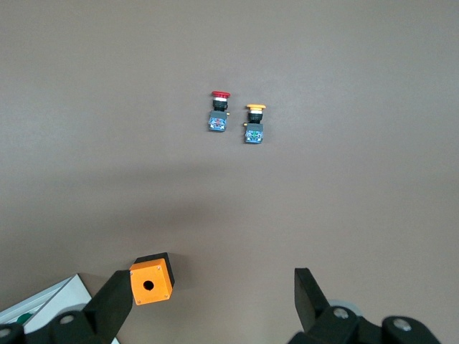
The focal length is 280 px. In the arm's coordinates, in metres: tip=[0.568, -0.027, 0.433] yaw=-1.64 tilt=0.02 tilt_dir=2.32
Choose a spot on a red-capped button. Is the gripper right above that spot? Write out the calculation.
Red-capped button: at (219, 111)
Going straight down, the gripper lands at: (226, 174)
Error right in the picture ≈ -0.012 m
Error up in the picture ≈ 0.131 m
Picture right, in the arm's axes = (cos(yaw), sin(yaw)) = (cos(-1.64), sin(-1.64)) = (-0.069, -0.998)
Picture up, in the arm's axes = (-sin(yaw), cos(yaw)) = (0.998, -0.069)
Move = error right × picture right + error up × picture up = -0.012 × (-0.069, -0.998) + 0.131 × (0.998, -0.069) = (0.132, 0.003) m
New position = tip + move = (0.568, -0.027) + (0.132, 0.003) = (0.700, -0.024) m
Length of the move = √(0.132² + 0.003²) = 0.132 m
Lined up (within 0.02 m)? 0.132 ≥ 0.02, so no
